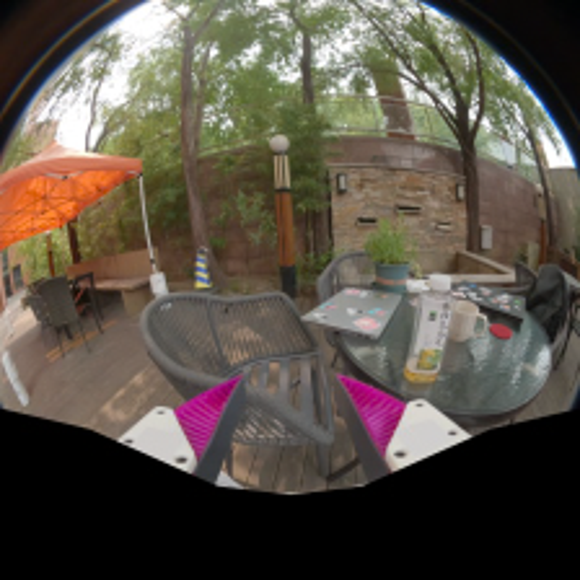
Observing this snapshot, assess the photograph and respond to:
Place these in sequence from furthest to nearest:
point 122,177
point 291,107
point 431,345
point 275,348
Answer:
point 291,107
point 122,177
point 275,348
point 431,345

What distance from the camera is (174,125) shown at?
2.188 m

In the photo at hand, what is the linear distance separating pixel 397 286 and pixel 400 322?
0.747ft

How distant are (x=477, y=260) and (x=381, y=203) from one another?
1.773 m

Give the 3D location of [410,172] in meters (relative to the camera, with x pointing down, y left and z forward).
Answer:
(-1.911, -1.950, 2.962)

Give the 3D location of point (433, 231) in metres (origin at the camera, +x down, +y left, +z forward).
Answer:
(-0.964, -2.406, 3.187)

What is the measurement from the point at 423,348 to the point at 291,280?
2.521 meters

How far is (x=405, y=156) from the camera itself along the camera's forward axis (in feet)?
9.508

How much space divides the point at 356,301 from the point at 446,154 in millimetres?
3948

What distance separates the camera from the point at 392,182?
10.107 feet

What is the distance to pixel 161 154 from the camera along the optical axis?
2338 mm

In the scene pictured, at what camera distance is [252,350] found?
44.46 inches

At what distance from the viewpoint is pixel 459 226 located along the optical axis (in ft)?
10.008

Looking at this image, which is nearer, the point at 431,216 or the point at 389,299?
the point at 389,299

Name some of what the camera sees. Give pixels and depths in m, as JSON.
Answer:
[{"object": "tall pale bottle-like container", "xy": [431, 337], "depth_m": 0.401}, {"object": "stone wall", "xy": [428, 195], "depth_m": 3.023}]

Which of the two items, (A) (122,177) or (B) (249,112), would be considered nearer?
(A) (122,177)

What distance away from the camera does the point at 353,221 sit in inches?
132.96

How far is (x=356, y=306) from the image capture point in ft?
2.560
